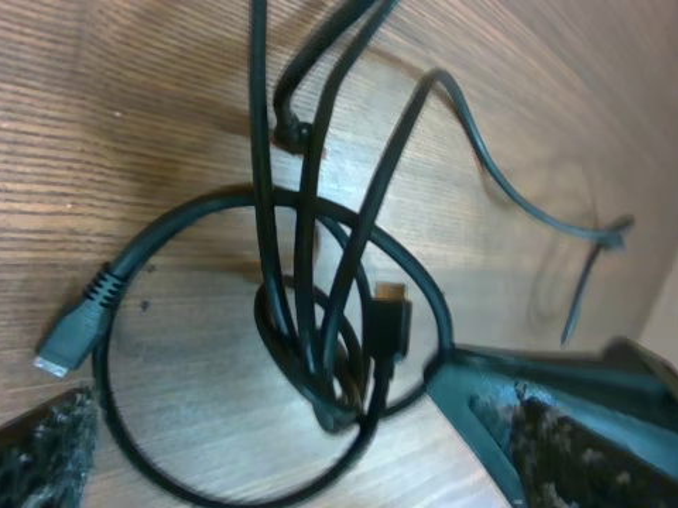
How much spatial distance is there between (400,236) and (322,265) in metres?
0.06

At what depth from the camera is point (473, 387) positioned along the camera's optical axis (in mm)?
161

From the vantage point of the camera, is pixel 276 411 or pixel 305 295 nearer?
pixel 305 295

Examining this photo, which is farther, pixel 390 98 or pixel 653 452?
pixel 390 98

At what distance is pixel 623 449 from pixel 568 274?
1.428 feet

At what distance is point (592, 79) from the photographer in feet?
1.18

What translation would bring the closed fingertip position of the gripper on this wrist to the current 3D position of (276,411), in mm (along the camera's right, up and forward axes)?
(-27, -49, 145)

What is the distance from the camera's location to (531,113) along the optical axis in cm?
31.6

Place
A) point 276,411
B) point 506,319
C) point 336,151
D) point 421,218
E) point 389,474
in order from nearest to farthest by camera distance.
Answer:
point 336,151 → point 276,411 → point 421,218 → point 389,474 → point 506,319

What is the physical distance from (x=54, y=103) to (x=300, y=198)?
0.09 metres

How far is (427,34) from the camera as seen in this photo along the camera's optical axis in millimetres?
223

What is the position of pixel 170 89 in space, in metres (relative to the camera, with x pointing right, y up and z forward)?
(-0.056, 0.055, 0.150)

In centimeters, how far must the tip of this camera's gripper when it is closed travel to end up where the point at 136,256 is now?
9.6

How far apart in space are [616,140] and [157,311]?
0.44m

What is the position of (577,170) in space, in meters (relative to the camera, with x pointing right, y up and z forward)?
(0.200, 0.071, 0.398)

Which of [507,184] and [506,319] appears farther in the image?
[506,319]

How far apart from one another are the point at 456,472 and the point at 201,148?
412 mm

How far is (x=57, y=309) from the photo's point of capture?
0.483ft

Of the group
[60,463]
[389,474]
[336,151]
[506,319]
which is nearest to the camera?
[60,463]

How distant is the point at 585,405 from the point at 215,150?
0.502 feet

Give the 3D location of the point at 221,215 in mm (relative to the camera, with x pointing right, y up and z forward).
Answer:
(-47, 15, 178)

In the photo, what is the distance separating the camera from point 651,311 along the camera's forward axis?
31.36 inches

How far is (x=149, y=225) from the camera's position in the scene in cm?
16.0

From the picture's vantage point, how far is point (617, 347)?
0.19 m

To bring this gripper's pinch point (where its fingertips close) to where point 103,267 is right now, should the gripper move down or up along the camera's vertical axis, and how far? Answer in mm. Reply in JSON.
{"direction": "up", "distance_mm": 29}

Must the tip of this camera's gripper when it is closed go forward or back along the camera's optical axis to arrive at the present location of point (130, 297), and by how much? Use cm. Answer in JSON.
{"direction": "forward", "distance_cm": 6.9}

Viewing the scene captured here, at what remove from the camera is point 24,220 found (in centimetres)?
13.2
